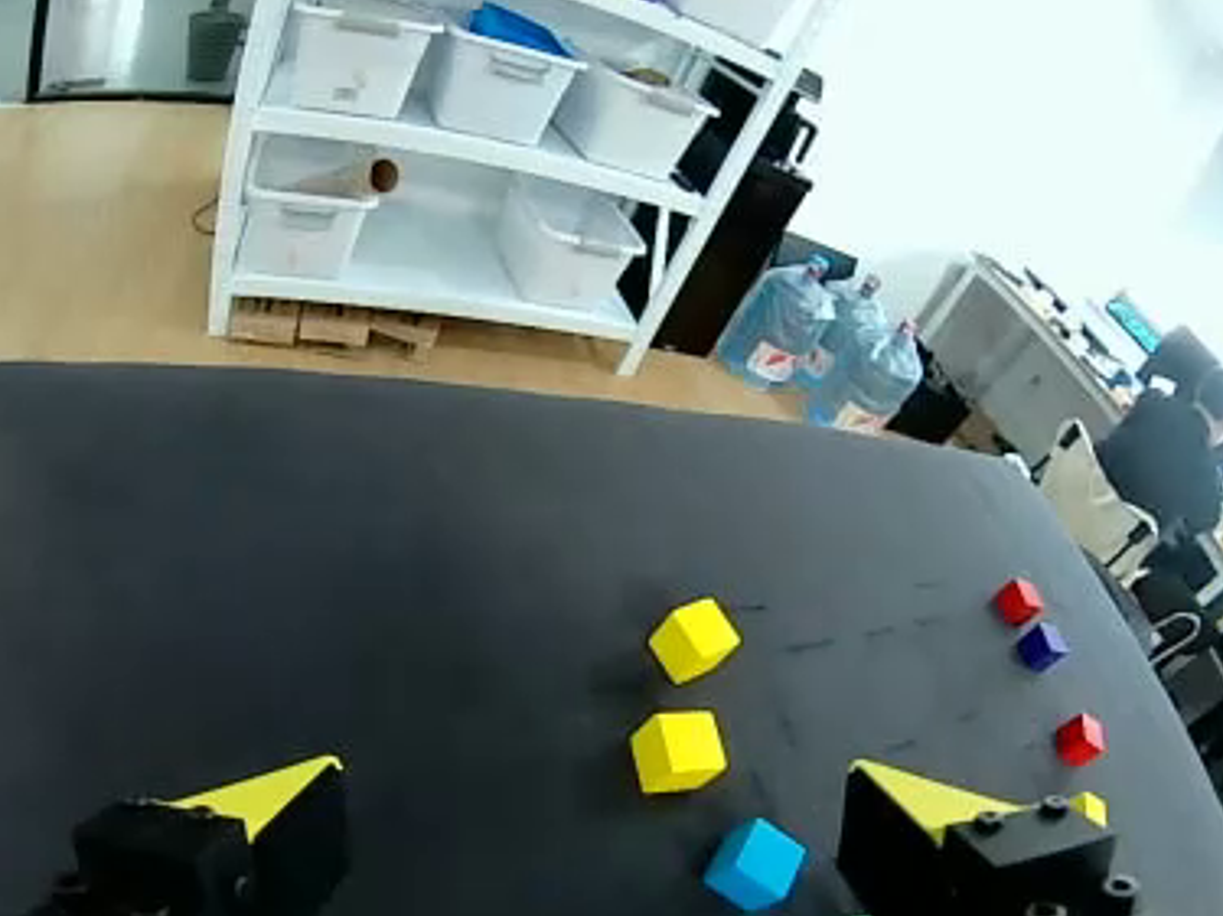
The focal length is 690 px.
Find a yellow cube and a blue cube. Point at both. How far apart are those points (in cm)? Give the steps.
Yellow cube: pixel (679, 757), depth ≈ 29.2 cm
Blue cube: pixel (751, 871), depth ≈ 26.4 cm
Offset in the image plane ≈ 5.5 cm
Depth offset = 29.2 - 26.4 = 2.8 cm
Total distance = √(offset in the image plane² + depth offset²) = √(5.5² + 2.8²) = 6.2 cm
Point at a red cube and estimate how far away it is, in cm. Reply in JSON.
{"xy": [1077, 741], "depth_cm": 43.5}
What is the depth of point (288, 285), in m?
1.36
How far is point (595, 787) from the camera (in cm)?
29.8
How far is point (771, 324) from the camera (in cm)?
200.4
